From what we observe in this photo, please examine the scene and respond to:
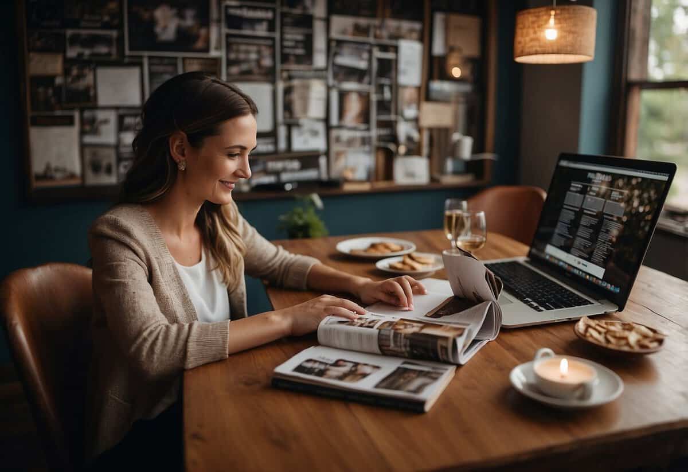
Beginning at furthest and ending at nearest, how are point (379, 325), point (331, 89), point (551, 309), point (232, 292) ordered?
point (331, 89) > point (232, 292) > point (551, 309) > point (379, 325)

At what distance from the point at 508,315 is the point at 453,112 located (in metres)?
2.49

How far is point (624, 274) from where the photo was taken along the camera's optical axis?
1.25 m

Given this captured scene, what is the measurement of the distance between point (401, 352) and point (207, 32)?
249 cm

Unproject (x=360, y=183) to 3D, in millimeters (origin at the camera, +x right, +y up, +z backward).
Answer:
(98, 314, -3379)

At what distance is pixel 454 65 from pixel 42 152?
2384 millimetres

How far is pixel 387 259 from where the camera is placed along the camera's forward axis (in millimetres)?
1775

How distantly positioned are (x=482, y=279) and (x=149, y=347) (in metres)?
0.67

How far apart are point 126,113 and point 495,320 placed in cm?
246

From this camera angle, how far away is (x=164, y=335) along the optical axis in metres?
1.08

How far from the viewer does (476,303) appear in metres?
1.23

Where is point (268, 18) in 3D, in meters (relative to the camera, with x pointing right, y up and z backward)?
(-0.41, 1.19, -3.07)

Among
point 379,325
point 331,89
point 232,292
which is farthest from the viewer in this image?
point 331,89

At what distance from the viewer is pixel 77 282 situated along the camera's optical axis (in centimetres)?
152

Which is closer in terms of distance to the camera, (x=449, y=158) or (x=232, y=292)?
(x=232, y=292)

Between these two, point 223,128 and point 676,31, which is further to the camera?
point 676,31

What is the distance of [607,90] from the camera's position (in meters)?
3.05

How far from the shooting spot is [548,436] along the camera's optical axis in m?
0.79

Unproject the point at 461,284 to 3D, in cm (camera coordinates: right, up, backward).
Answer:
(26, -11, -125)

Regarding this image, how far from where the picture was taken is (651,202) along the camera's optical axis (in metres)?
1.23

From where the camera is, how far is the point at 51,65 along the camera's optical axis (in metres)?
2.79

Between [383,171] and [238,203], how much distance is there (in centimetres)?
91

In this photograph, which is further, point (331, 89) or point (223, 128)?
point (331, 89)
